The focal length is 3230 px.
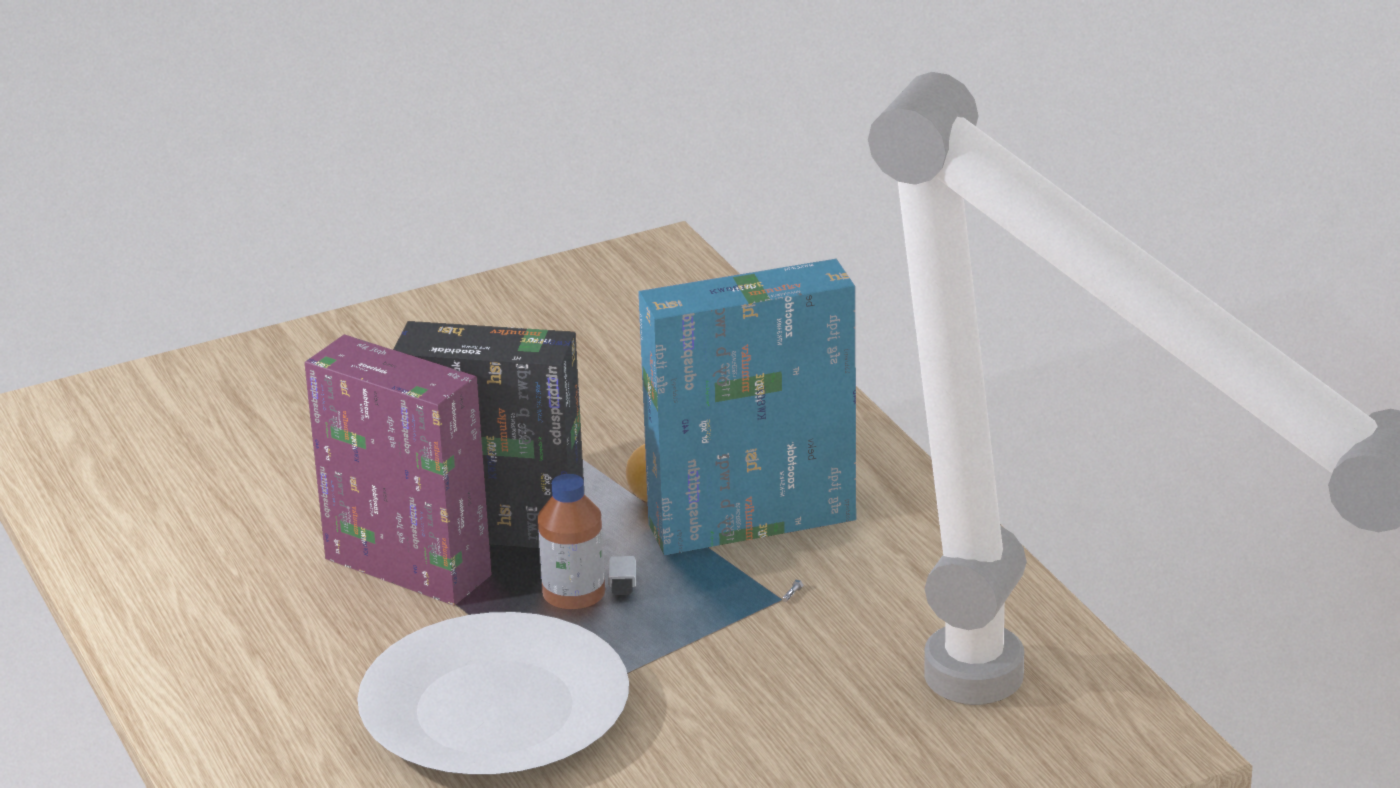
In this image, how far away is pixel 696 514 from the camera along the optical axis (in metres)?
3.12

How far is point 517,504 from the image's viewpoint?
3130 millimetres

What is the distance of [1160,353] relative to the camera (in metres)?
4.71

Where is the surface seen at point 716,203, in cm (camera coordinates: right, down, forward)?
(2.6, -30.4, 515.2)

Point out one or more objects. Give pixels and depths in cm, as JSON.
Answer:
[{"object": "bottle", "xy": [571, 546], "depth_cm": 302.6}, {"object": "plug", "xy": [622, 574], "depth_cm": 308.7}]

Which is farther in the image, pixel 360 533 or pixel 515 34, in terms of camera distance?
pixel 515 34

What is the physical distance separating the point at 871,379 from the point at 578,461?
5.155ft

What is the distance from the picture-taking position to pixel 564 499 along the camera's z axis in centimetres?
301.7

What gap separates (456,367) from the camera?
3.06 m

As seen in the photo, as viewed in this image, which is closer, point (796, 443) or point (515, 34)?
point (796, 443)

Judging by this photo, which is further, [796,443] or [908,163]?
[796,443]

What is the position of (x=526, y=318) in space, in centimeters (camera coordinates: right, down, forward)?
(-19.1, -8.3, 354.4)

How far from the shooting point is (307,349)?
3499 millimetres

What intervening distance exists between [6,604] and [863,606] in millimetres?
1598

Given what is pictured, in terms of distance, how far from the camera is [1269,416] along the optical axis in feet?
8.37

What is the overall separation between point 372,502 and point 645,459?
0.937 feet

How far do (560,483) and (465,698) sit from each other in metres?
0.23

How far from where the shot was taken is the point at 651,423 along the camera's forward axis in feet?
10.13
